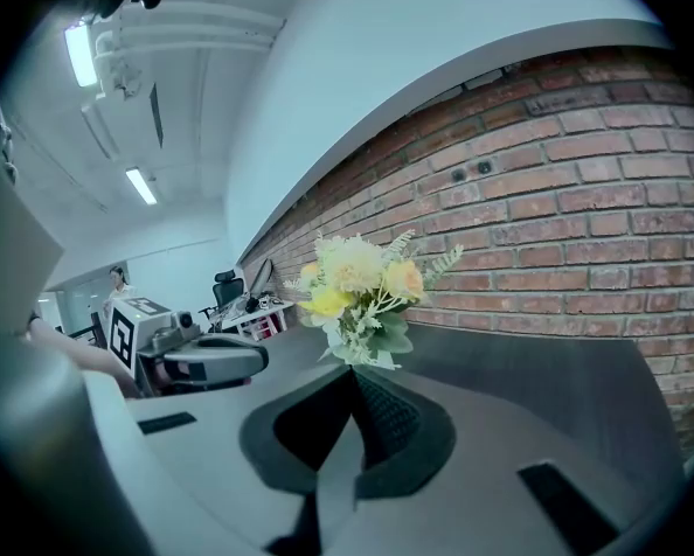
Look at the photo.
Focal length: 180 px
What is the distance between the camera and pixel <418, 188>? 0.484 m
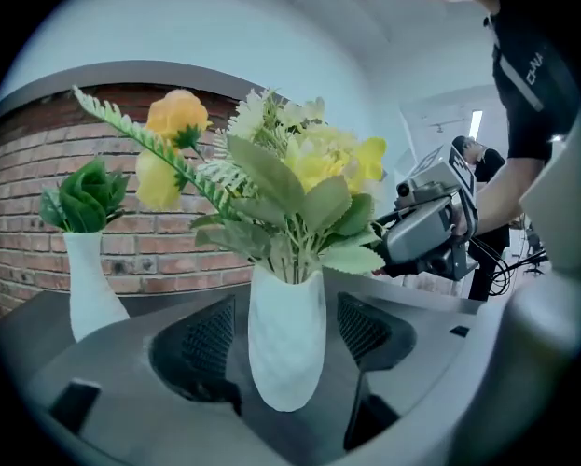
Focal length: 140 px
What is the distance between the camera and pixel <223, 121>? 0.398 m
